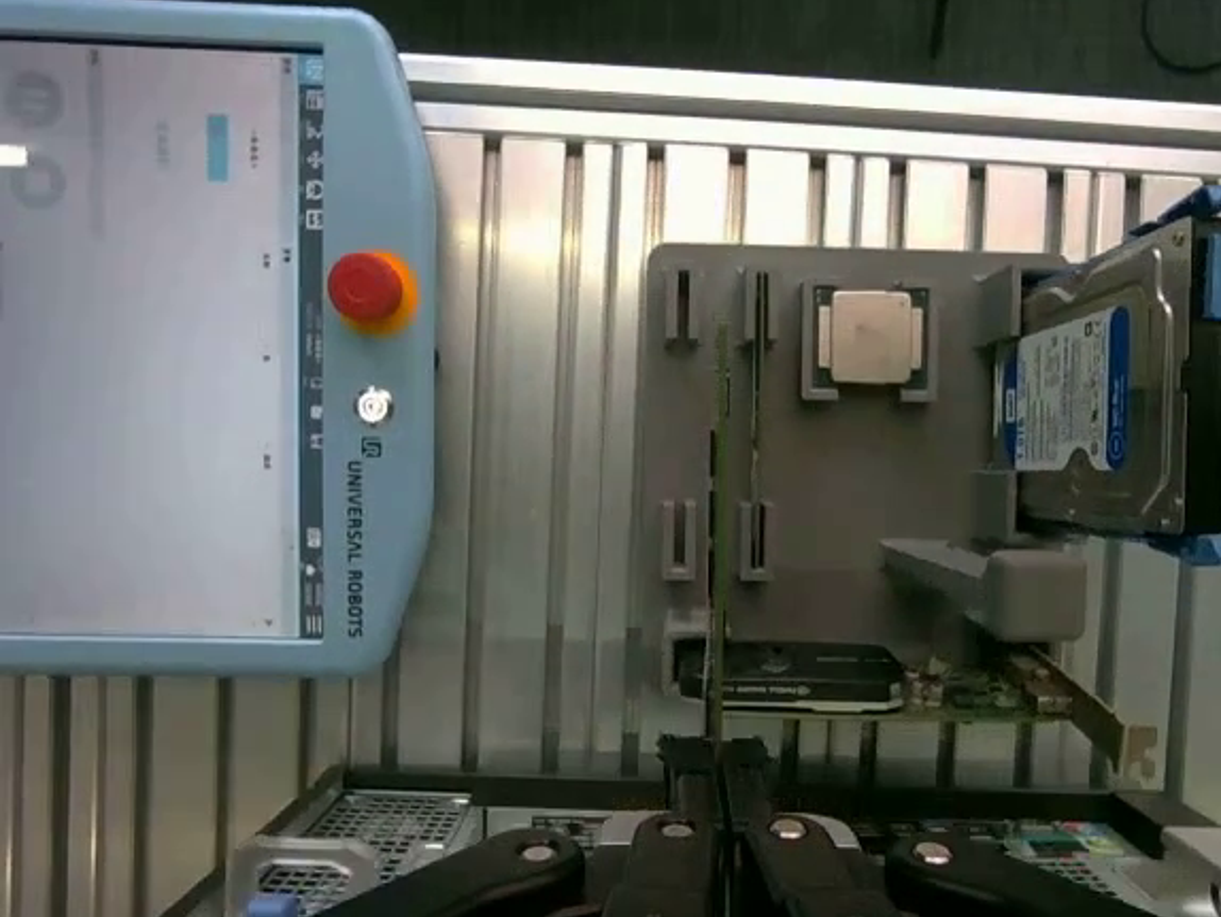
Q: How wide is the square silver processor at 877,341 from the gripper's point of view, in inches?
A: I'd say 1.8 in.
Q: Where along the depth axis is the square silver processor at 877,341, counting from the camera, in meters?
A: The camera is 0.393 m from the square silver processor at 877,341.
